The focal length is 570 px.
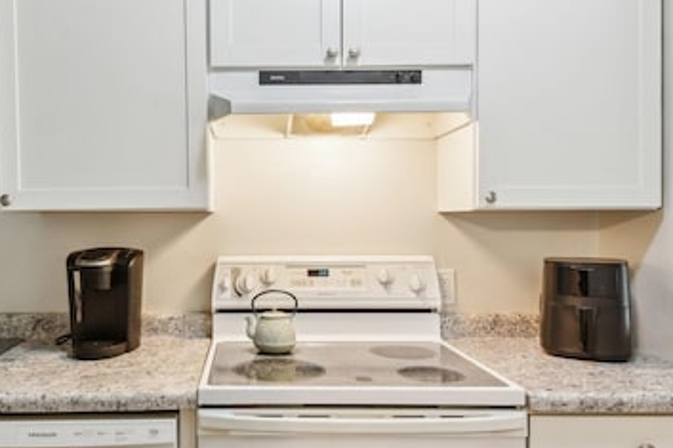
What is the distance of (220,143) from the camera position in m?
1.98

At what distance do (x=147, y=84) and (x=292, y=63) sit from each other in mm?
433

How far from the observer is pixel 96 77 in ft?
5.23

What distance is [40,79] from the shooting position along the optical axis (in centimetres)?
157

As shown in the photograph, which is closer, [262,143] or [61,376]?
[61,376]

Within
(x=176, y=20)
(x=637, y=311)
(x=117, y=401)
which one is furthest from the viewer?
(x=637, y=311)

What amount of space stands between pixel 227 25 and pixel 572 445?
1.43 m

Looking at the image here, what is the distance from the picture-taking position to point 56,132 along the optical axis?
5.20ft

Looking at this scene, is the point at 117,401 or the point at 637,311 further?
the point at 637,311

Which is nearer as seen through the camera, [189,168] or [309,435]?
[309,435]

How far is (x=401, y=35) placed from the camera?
1.71 m

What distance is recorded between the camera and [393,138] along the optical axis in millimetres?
2067

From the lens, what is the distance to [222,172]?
6.51 feet

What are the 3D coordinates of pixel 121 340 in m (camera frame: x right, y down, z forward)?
(-0.66, 0.35, 1.66)

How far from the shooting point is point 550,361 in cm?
181

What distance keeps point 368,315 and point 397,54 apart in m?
0.84

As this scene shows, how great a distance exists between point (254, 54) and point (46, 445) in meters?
1.18

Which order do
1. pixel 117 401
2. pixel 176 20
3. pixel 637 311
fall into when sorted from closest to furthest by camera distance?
1. pixel 117 401
2. pixel 176 20
3. pixel 637 311

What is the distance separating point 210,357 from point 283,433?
39 centimetres

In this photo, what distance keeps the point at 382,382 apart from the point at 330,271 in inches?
20.9

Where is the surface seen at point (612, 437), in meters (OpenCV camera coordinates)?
(0.65, 0.51, 1.49)

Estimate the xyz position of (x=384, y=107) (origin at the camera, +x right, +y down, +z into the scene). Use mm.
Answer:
(124, -330, 1650)

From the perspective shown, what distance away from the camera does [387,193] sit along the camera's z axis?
2078mm
